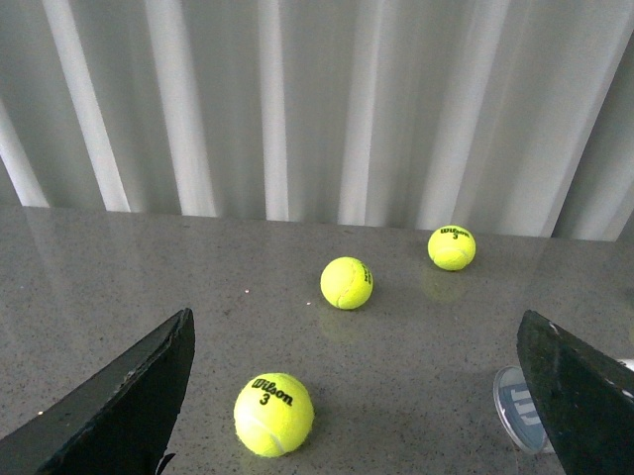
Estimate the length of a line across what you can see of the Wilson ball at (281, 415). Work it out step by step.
Actual size ≈ 6.9 cm
Edge pixels: (233, 415), (314, 415)
Size in the image = 314 - 233 = 81 px
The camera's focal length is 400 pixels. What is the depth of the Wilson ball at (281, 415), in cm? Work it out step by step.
Depth = focal length × actual size / size in the image = 400 × 6.9 / 81 = 34.1 cm
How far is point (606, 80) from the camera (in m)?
0.567
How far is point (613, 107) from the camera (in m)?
0.606
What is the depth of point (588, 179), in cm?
66.8
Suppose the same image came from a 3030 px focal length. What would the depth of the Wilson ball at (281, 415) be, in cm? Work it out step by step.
Depth = focal length × actual size / size in the image = 3030 × 6.9 / 81 = 258.1 cm
